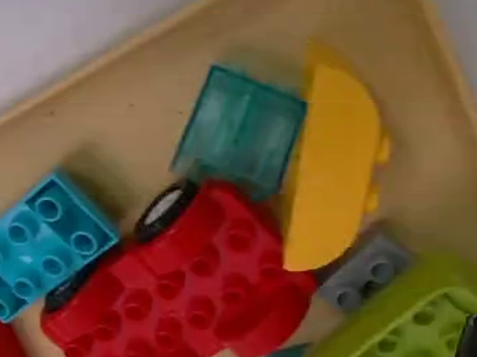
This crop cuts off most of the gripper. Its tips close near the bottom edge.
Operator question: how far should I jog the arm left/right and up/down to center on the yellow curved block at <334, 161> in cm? right: 4.1 / up: 0.2
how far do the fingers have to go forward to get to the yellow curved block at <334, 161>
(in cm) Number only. 6.7
